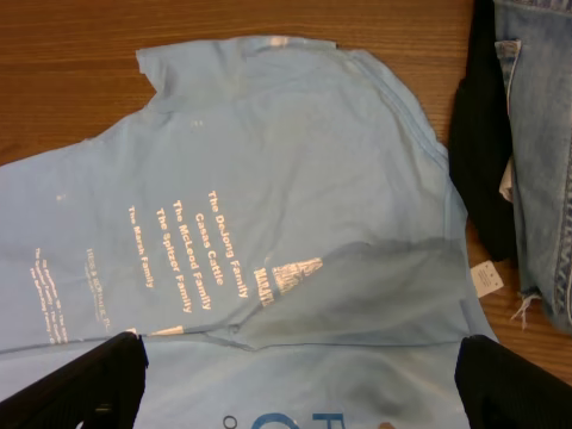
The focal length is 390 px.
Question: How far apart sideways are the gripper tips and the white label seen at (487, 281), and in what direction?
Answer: Right: 16.6 cm

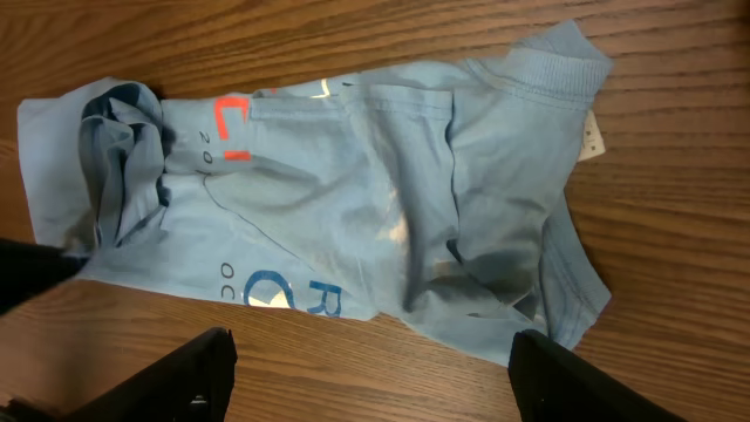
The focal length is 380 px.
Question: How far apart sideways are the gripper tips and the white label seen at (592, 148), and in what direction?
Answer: Right: 12.3 cm

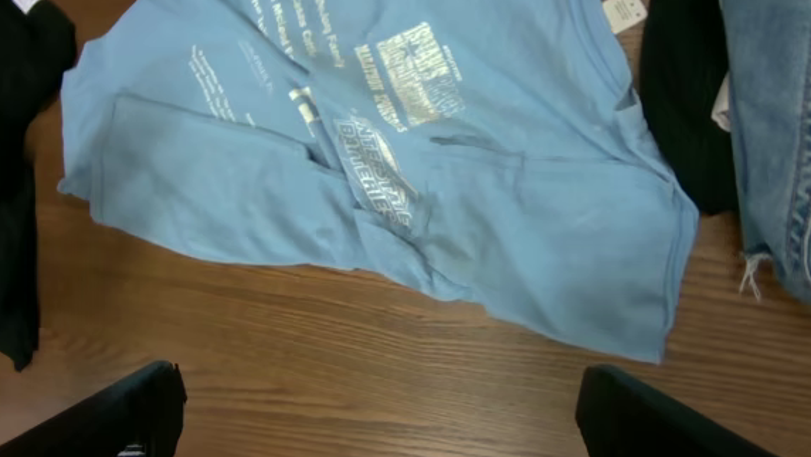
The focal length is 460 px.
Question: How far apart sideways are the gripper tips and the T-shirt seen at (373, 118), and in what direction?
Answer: Left: 0.8 cm

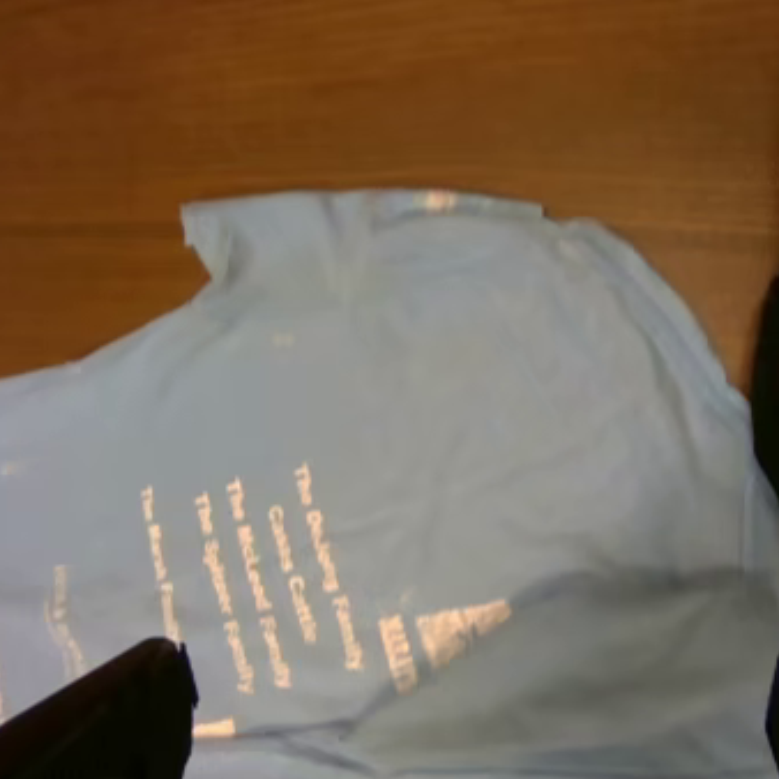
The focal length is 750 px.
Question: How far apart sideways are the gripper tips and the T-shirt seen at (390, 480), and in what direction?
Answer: Left: 4.9 cm

